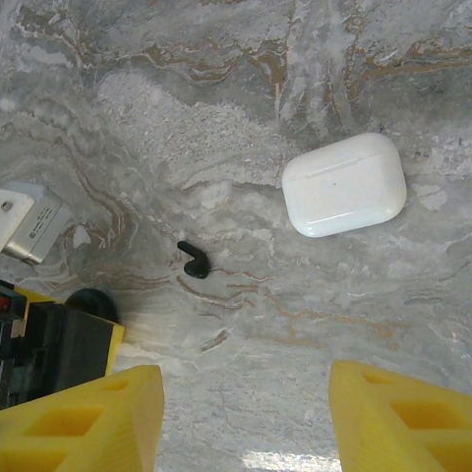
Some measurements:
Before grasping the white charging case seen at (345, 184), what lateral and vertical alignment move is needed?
4.8 centimetres right / 1.4 centimetres up

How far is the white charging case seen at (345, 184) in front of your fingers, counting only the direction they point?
10.8 centimetres

